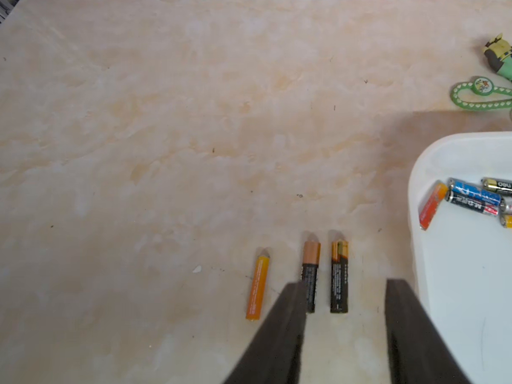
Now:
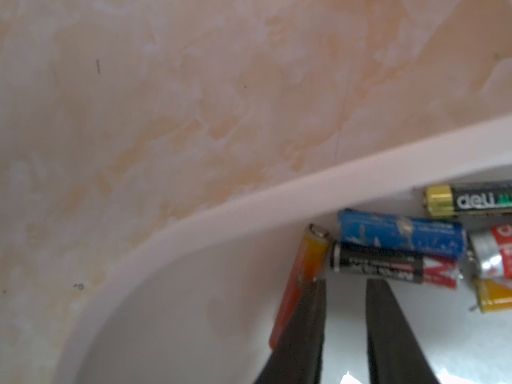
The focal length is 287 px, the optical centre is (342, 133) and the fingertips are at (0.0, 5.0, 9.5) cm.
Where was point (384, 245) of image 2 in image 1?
[470, 193]
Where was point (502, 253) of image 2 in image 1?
out of view
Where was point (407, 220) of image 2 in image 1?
[480, 186]
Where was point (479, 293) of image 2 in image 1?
[505, 219]
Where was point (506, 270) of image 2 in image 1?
out of view
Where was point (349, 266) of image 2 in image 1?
[455, 200]
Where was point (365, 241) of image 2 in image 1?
[463, 190]
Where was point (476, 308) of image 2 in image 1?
[503, 225]
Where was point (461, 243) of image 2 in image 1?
[498, 198]
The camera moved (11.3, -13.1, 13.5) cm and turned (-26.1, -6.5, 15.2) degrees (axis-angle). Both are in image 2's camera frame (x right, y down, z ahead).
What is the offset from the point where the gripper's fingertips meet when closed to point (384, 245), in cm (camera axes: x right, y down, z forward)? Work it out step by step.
Same point in image 1: (470, 193)
Lens distortion: small
Corrected for the turn = (470, 193) rotated by (26.1, 6.5, -15.2) degrees = (512, 16)
Disparity in y = 16 − 245 = -229 px
Pixels from centre = 16 − 133 = -117 px
Depth = (focal length × move down − pixels from centre × move ahead) / disparity = (287 × (-13.1) − (-117) × 13.5) / (-229) = (-3759.7 − (-1579.5)) / (-229) = -2180.2 / (-229) = 9.5 cm
Right of the camera ≈ 1.4 cm
Down from the camera ≈ 3.5 cm
From the fingertips = (right, down, depth) − fingertips = (1.4, 3.5, 9.5) − (0.0, 5.0, 9.5) = (1.4, -1.5, 0.0) cm
Would the fingertips close on that exact spot? maybe
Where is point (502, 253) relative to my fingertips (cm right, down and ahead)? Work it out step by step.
Same point in image 1: out of view, so can't triangulate
Depth by eye ≈ 9.0 cm
Right of the camera ≈ 5.0 cm
Down from the camera ≈ 3.5 cm
From the fingertips = (right, down, depth) − fingertips = (5.0, 3.5, 9.0) − (0.0, 5.0, 9.5) = (5.0, -1.5, -0.5) cm
Would the fingertips close on that exact spot? no
